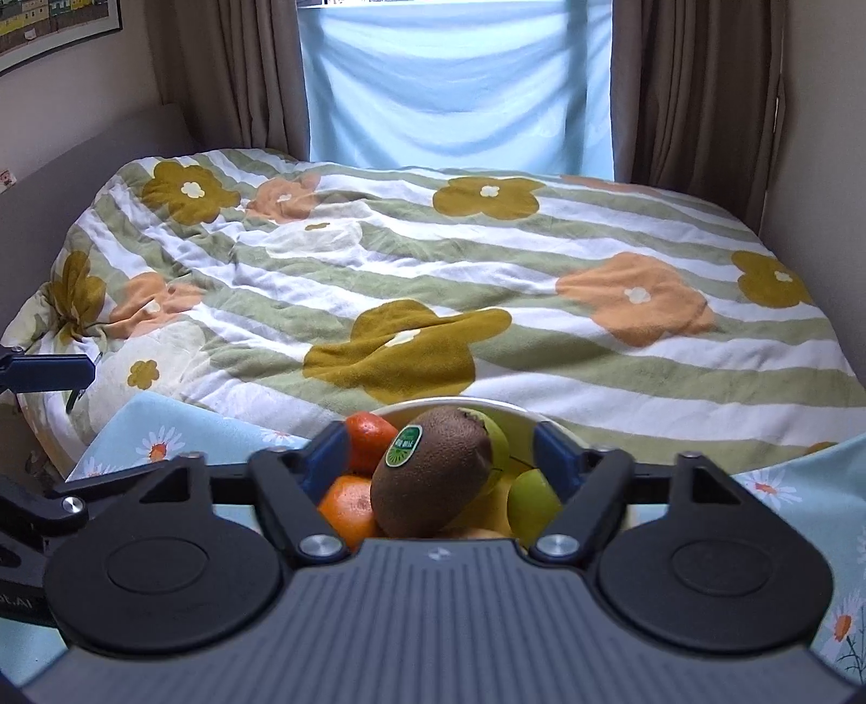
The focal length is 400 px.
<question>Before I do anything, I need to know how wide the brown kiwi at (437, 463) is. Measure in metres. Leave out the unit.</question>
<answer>0.038</answer>
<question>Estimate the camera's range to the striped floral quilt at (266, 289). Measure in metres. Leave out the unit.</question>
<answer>0.752</answer>
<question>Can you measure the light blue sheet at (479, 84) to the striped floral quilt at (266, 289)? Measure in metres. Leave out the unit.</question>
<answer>0.986</answer>
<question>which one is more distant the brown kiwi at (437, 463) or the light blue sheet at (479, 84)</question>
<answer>light blue sheet</answer>
